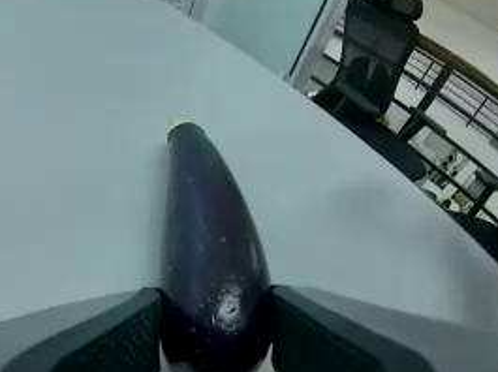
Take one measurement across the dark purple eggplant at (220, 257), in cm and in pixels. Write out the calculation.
Physical size ≈ 3.8 cm
Opposite edges: (162, 257), (264, 257)
Size in the image = 264 - 162 = 102 px
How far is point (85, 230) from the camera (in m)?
0.155
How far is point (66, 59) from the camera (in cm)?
29.7
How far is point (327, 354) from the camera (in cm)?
6.4
